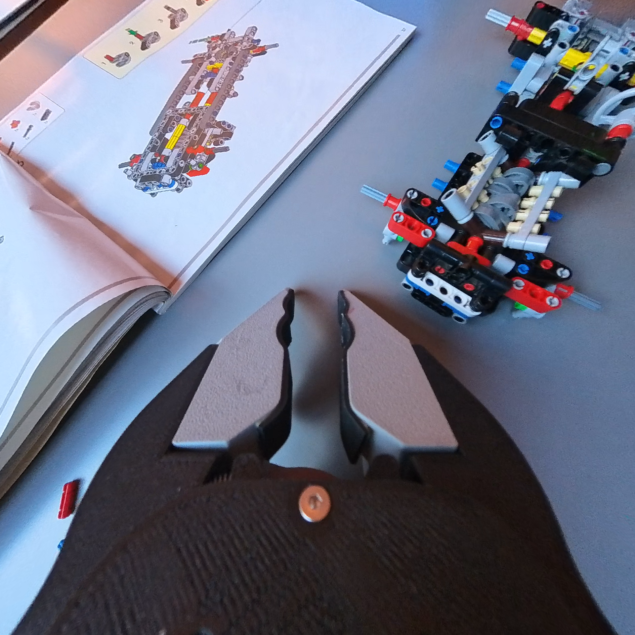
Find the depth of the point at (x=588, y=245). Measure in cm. It's about 15.6 cm away.
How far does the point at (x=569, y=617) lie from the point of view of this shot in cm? Roughly 3.9 cm.
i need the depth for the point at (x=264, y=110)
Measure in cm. Roughly 18.4 cm.
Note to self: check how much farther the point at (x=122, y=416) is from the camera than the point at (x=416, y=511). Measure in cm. Looks like 9.4 cm.
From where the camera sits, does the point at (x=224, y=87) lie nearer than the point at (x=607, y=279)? no
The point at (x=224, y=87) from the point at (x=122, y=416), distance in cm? The distance is about 22.6 cm.
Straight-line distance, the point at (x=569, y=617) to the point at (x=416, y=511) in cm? I get 2.3 cm.
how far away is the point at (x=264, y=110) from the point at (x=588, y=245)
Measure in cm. Roughly 22.2 cm in a straight line.
